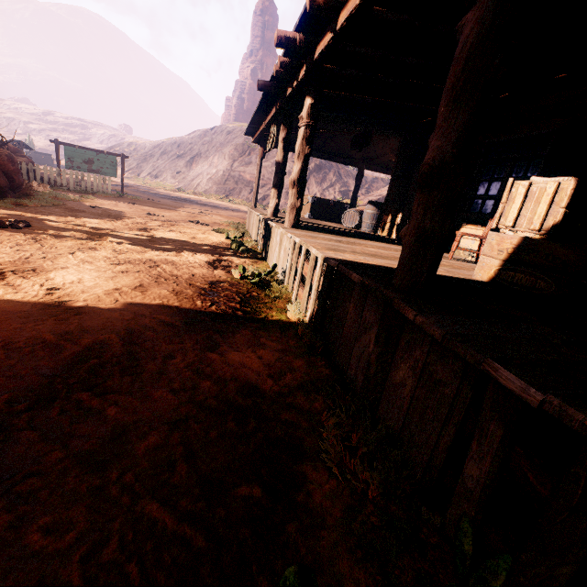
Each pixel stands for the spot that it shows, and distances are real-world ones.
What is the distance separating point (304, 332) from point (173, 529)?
2362 mm

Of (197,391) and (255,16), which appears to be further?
(255,16)

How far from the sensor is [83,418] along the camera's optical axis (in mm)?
1796

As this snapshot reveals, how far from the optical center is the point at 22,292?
3273 mm

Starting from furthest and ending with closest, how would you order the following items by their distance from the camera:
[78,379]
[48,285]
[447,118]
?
1. [48,285]
2. [78,379]
3. [447,118]

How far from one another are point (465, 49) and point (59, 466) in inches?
127

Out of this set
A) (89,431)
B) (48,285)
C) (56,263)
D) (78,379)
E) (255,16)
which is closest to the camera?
(89,431)

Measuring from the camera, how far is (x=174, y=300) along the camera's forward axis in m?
3.83

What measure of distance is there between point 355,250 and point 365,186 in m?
48.1

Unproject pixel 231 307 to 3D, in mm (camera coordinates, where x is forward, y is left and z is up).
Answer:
(3945, 832, -191)

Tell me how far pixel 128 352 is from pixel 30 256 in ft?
11.2

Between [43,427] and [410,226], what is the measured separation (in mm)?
2649

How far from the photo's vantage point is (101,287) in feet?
12.5

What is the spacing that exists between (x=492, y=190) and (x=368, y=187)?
4077 centimetres

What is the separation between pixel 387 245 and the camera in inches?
237

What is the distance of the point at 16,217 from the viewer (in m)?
6.86

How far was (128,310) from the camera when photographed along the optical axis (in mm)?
3305

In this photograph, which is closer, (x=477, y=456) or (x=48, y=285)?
(x=477, y=456)

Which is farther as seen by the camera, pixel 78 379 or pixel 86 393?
pixel 78 379

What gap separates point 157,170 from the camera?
54438mm

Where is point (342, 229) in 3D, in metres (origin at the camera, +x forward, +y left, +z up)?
(8.22, -1.37, 1.79)

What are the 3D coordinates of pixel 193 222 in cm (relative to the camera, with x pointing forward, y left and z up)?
(1167, 399, 283)

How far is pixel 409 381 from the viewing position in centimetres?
188
